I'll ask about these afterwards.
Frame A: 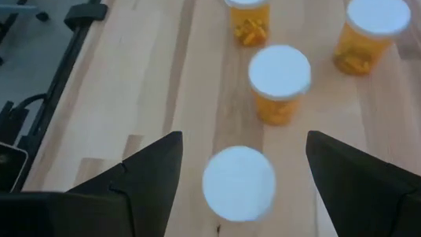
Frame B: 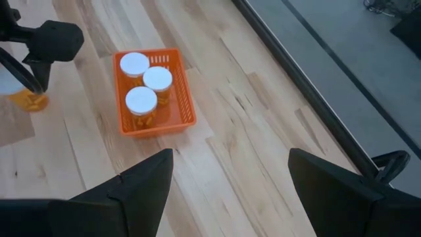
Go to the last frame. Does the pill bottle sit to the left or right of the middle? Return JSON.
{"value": "left"}

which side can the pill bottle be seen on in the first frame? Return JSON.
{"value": "right"}

